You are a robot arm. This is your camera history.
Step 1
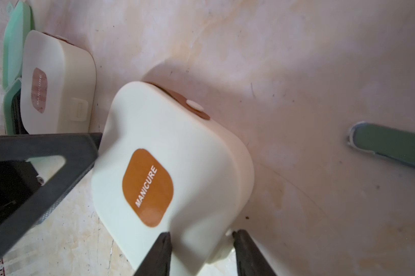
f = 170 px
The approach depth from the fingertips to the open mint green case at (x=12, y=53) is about 25.4 cm.
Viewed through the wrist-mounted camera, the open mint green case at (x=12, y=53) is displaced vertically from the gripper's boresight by 9.6 cm up.
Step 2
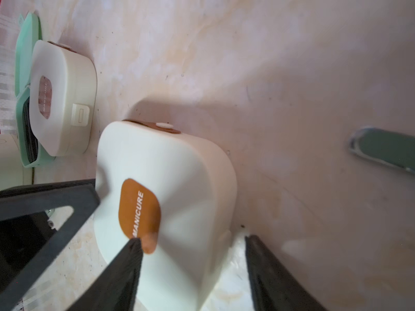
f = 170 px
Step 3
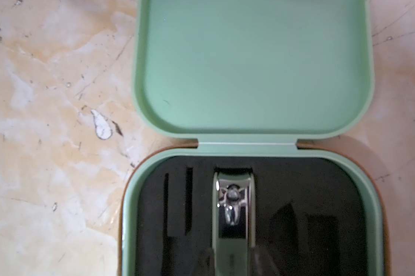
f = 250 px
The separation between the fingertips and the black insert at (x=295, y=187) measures 4.4 cm.
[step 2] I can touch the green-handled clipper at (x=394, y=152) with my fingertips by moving 7.7 cm right, 5.8 cm up and 0.3 cm back.
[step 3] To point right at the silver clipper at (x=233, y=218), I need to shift 0.2 cm right and 0.5 cm up.
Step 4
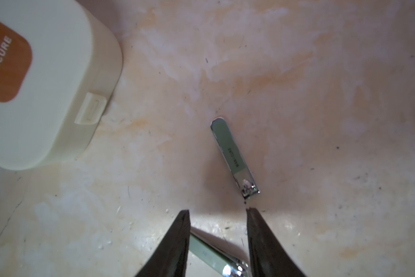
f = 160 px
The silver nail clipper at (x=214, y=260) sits 4.7 cm from the gripper's fingertips.
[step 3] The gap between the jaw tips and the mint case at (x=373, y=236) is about 6.6 cm.
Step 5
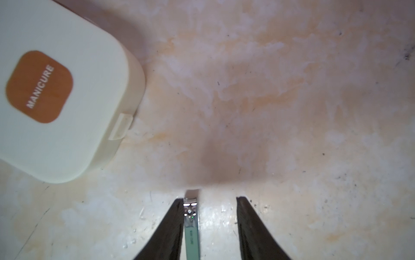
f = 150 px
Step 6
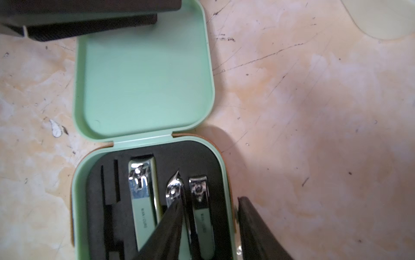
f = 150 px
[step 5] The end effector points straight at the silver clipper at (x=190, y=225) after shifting 1.6 cm left and 4.4 cm down.
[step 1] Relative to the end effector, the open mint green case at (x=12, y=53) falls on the left.
